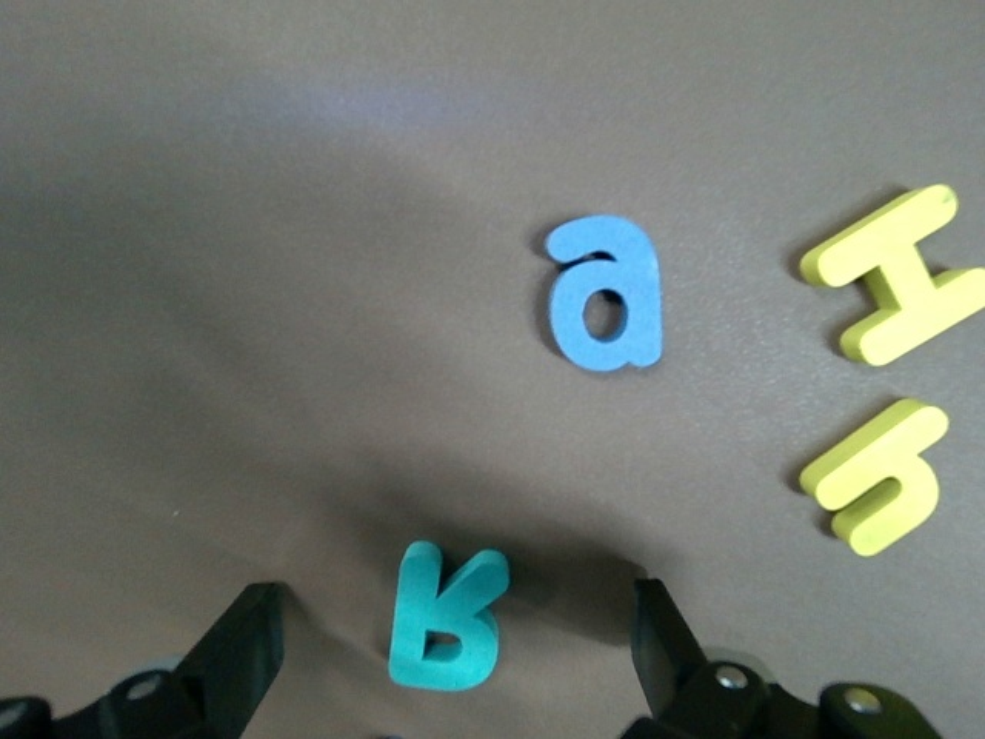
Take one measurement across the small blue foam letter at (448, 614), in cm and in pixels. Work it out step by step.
True size: about 2.9 cm
Opposite edges: (440, 689), (454, 572)
Apparent size = sqrt((454 - 440)^2 + (689 - 572)^2) = 118 px
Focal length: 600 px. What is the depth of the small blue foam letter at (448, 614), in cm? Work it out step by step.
Distance from the camera = focal length * true size / apparent size = 600 * 2.9 / 118 = 14.7 cm
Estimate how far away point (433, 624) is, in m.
0.140
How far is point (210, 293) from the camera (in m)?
0.135
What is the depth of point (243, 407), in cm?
13.9
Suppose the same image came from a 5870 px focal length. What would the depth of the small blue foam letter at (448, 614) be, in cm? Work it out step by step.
Distance from the camera = focal length * true size / apparent size = 5870 * 2.9 / 118 = 144.3 cm
